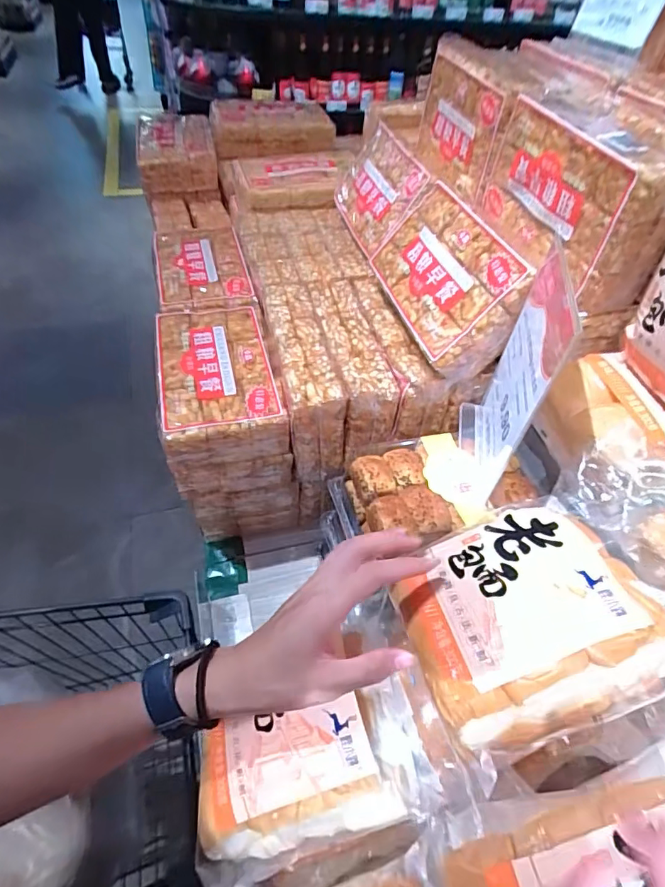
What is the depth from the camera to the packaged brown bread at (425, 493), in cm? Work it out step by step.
Edge pixels: (356, 512), (469, 473)
Physical size across the view ≈ 12.9 cm
Size in the image = √((469 − 356)² + (512 − 473)²) = 120 px
Focal length ≈ 480 px
Distance = focal length × physical size ÷ size in the image = 480 × 12.9 ÷ 120 = 51.6 cm
